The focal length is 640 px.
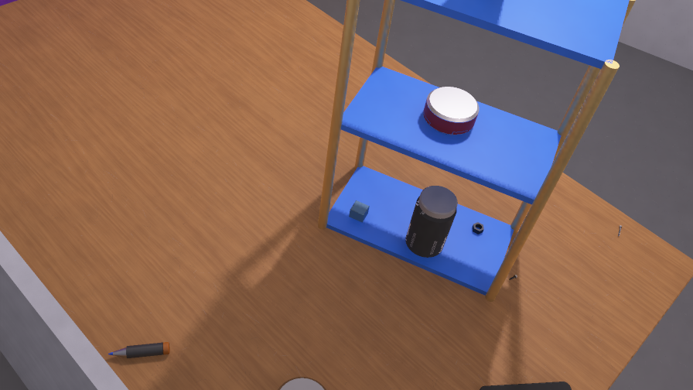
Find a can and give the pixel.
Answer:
(451, 111)

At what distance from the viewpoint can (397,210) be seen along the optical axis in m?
1.23

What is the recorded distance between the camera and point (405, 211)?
123.0cm

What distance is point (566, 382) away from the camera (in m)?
1.03

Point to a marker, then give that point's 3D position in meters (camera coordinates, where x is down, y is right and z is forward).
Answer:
(143, 350), at (0.238, -0.310, 0.974)

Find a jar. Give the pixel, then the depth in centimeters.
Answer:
(431, 221), 108.1 centimeters

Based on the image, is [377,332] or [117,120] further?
[117,120]

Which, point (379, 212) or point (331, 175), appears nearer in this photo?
point (331, 175)

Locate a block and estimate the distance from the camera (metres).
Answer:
(359,211), 1.186 metres

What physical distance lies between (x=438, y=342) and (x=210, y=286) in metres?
0.39

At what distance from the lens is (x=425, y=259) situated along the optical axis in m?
1.16

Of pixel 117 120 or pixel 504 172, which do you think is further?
pixel 117 120

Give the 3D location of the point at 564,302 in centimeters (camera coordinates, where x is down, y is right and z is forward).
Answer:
(19.4, 39.1, 114.5)

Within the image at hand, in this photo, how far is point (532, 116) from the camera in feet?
9.33

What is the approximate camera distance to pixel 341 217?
3.946ft

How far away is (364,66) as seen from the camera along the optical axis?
1.53 m

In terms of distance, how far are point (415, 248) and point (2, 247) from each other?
0.68 metres

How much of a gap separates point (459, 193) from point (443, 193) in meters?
0.20

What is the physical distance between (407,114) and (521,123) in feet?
0.63

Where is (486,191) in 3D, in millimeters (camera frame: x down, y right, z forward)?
(-7, 286, 1306)

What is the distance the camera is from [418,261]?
115.4cm
